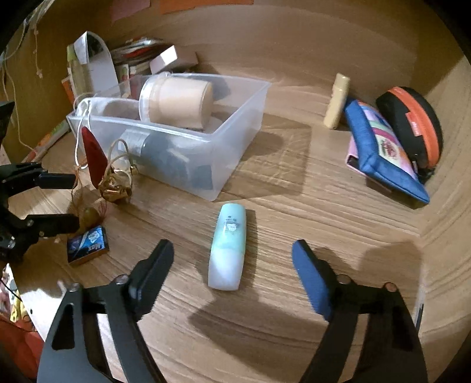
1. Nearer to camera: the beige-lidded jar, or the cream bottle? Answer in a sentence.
The beige-lidded jar is nearer.
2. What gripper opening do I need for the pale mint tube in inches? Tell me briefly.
Around 1.0 inches, I'd say.
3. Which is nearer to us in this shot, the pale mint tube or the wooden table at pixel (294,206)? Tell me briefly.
the pale mint tube
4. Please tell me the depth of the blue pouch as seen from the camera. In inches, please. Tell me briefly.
Roughly 5.6 inches from the viewpoint.
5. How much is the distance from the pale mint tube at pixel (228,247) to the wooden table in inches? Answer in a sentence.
I'd say 3.1 inches.
